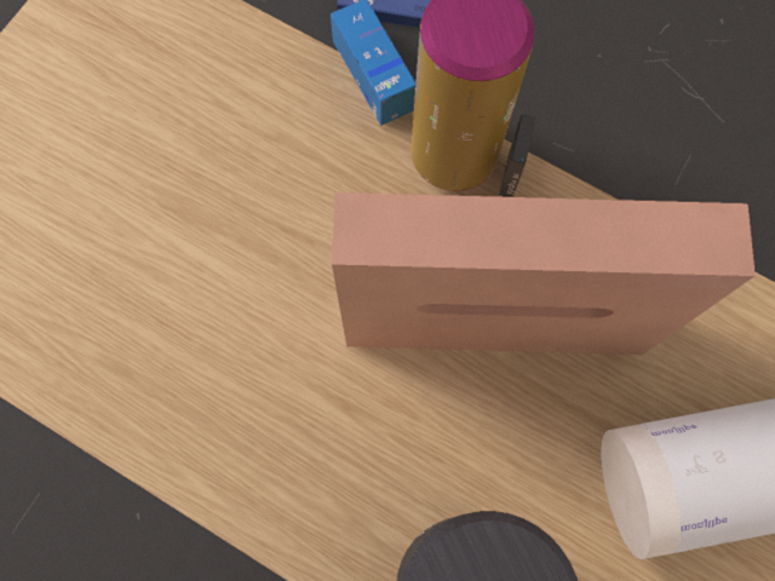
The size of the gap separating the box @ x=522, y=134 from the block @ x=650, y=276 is 6.2 centimeters.
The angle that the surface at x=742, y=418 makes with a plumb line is 39°.
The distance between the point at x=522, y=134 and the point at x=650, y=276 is 14.9 centimeters.
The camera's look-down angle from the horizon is 73°.
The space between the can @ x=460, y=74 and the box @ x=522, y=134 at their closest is 0.6 centimeters.
